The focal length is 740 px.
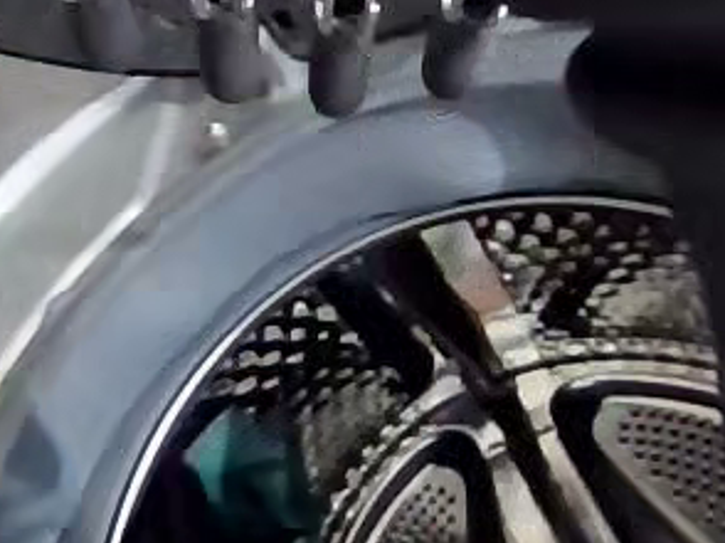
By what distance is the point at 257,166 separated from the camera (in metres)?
0.293

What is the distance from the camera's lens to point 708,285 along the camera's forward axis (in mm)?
88

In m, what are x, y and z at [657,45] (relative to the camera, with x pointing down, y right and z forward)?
(-0.021, 0.027, 0.066)

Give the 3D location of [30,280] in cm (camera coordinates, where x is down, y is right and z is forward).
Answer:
(0.2, -12.1, 27.3)

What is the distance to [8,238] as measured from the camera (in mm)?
277

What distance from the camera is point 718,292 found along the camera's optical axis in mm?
87

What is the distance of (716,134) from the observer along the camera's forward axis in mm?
66

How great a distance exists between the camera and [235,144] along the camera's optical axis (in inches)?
11.34

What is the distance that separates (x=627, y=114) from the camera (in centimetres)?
7.4

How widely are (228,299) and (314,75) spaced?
6.80 inches

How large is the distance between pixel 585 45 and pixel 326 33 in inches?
3.24

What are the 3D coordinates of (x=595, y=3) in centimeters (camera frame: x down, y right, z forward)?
(-2.4, 2.1, 6.5)

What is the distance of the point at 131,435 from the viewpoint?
0.315m

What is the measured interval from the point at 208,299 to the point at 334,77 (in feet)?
0.569

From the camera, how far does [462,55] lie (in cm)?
15.6
